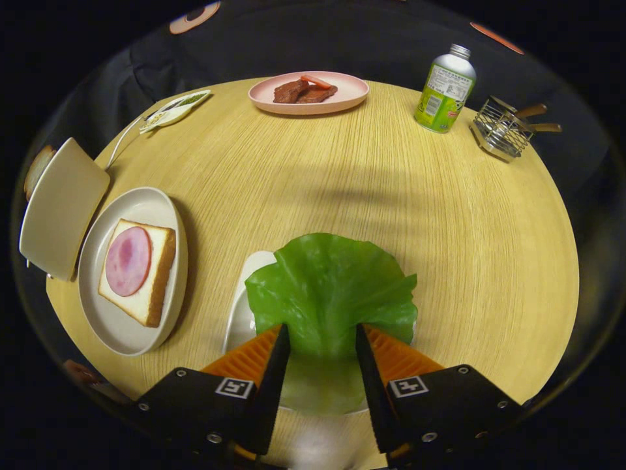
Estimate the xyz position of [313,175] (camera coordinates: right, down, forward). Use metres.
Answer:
(0.001, -0.071, 0.216)

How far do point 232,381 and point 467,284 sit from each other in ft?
0.65

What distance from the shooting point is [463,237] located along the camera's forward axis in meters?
0.17

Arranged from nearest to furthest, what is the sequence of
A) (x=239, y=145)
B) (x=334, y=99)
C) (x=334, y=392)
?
(x=334, y=392), (x=239, y=145), (x=334, y=99)

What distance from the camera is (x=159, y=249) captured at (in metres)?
0.17

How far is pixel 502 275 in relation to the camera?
0.497 ft

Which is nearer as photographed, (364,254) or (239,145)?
(364,254)

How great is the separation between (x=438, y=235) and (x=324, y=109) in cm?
23.5

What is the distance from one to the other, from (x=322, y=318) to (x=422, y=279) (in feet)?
0.31

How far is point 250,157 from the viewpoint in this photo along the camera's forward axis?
0.780 feet

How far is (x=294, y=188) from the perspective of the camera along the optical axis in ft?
0.69

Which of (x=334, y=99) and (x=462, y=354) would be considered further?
(x=334, y=99)

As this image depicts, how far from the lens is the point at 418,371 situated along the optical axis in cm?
7.2

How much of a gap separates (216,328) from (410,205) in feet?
0.73

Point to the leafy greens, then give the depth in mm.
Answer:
[330,294], 140 mm

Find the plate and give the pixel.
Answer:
[125,326]

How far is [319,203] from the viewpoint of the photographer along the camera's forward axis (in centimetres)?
20.1

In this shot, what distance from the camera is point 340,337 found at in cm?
12.8

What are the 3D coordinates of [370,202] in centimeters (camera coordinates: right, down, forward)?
(5.4, -3.6, 19.7)
